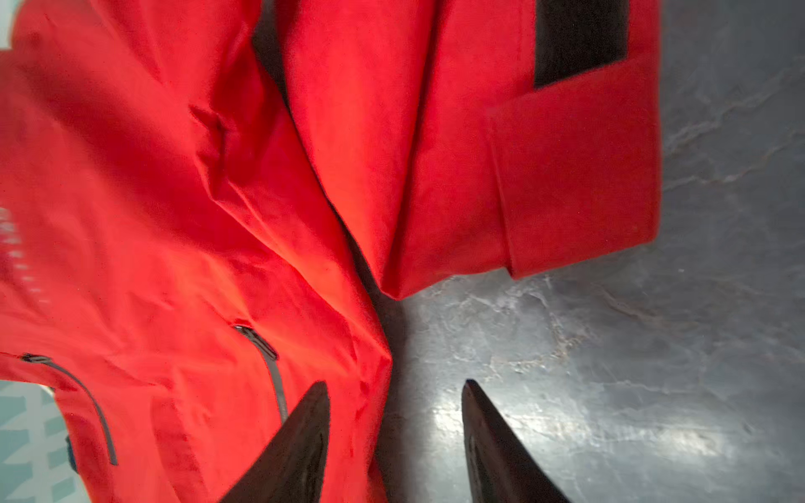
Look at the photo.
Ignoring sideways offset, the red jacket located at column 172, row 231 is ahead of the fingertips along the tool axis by 8.6 cm.
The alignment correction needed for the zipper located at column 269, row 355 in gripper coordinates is 8.7 cm left and 6.1 cm down.
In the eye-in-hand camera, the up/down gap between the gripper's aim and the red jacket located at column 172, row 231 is 2.0 cm up.
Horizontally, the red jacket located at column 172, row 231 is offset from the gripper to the left.
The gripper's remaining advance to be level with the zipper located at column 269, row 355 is 7.7 cm.
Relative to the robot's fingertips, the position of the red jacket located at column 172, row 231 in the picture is higher.
